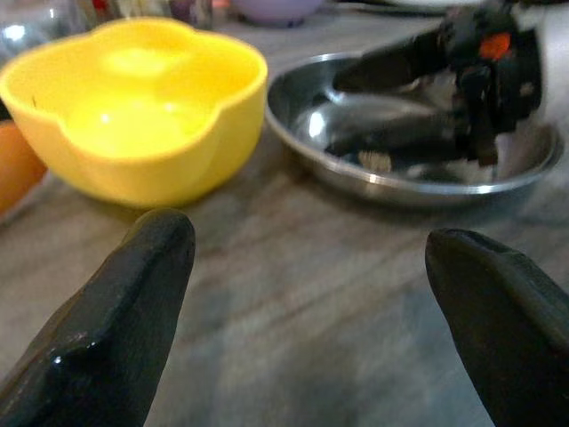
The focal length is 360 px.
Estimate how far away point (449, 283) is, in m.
0.090
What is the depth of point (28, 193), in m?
0.176
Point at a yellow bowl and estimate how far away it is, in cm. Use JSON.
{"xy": [133, 116], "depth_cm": 20.6}
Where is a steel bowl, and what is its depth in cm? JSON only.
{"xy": [373, 181], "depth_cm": 15.8}
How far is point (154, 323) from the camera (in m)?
0.070
